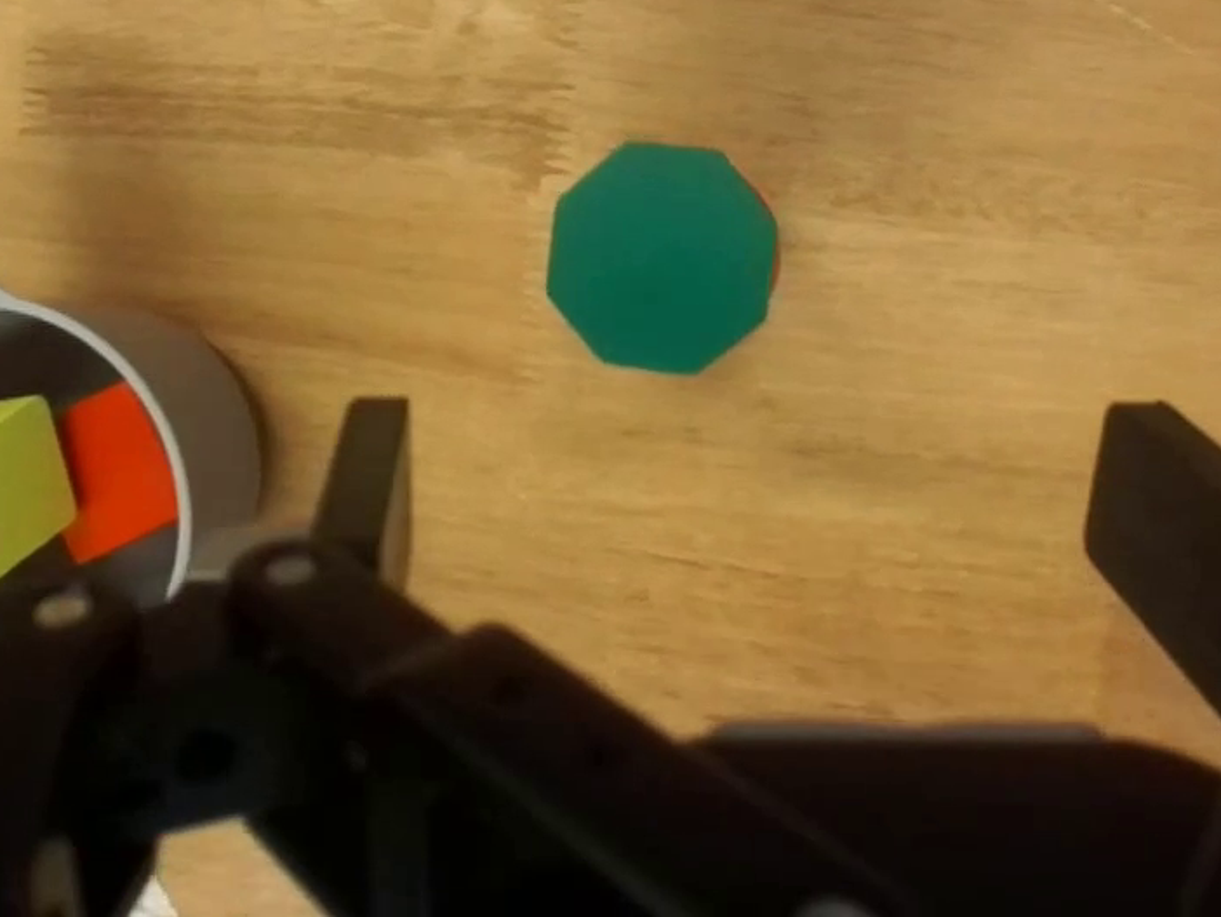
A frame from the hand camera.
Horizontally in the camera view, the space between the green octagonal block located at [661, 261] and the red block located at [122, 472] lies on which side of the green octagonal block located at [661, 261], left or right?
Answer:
Left
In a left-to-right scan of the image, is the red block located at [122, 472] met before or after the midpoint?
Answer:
Before
